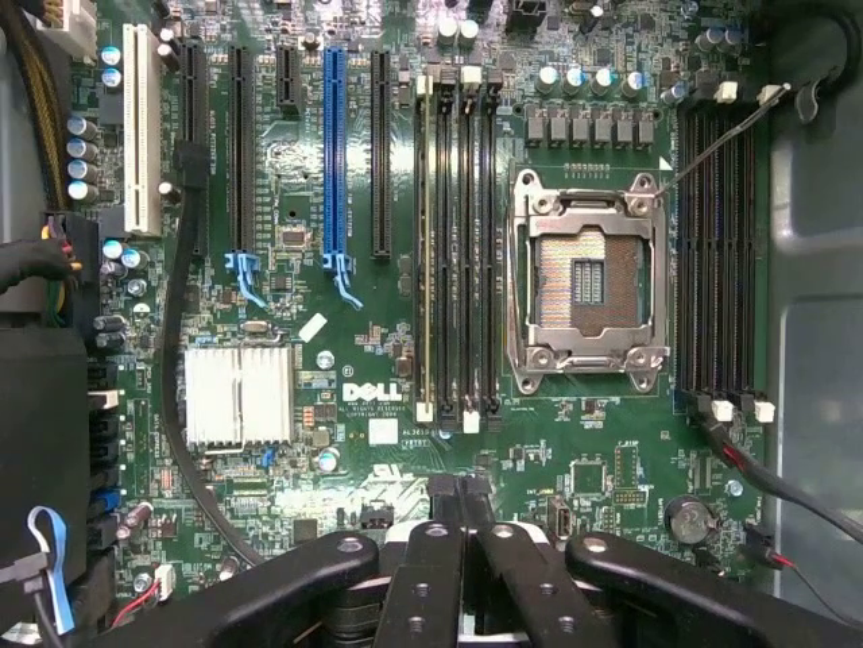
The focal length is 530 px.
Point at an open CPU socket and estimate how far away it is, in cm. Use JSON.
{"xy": [589, 276], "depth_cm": 24.9}
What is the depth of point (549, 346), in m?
0.25
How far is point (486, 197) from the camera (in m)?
0.24
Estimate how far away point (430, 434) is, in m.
0.25
